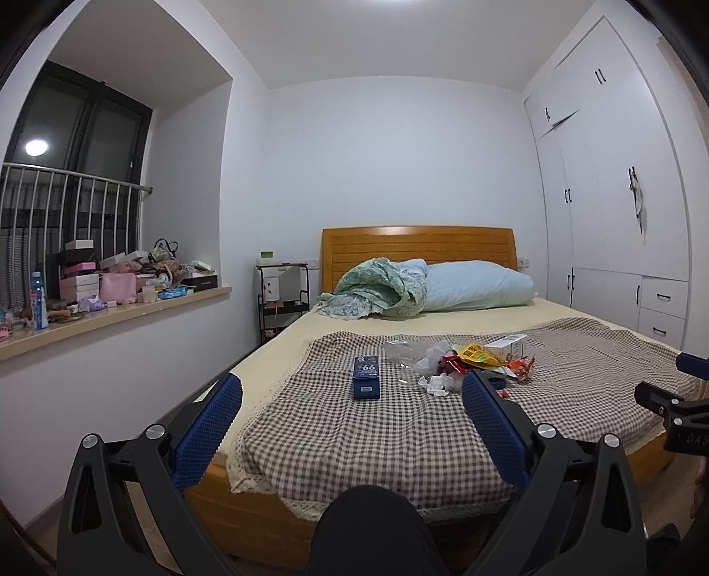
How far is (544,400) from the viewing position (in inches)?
18.79

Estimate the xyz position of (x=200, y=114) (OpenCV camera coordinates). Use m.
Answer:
(-1.170, -1.432, 1.542)

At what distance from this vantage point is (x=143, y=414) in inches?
36.83

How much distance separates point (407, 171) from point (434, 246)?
0.717 m

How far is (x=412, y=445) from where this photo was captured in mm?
405

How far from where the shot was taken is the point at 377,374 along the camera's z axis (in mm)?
593

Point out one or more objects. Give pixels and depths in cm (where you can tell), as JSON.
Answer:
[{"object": "yellow snack bag", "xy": [479, 355], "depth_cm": 56.1}, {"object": "blue box", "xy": [367, 377], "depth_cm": 58.5}, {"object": "white carton", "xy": [508, 344], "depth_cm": 71.1}, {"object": "cluttered windowsill", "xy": [111, 306]}, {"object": "black rack", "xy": [284, 301], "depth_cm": 219.8}]

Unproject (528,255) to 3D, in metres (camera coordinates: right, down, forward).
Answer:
(1.712, -0.412, 2.219)

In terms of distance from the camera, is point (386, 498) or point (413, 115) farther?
point (413, 115)

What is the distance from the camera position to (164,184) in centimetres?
162.0

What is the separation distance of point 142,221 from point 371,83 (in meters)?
2.452

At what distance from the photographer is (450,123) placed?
2125mm

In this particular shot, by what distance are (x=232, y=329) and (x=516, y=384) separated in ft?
5.759

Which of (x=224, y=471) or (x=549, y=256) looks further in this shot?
(x=549, y=256)

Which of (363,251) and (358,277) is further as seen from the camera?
(363,251)

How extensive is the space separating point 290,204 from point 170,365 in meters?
1.686

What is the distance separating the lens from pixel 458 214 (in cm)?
223.5

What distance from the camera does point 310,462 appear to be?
36.9cm
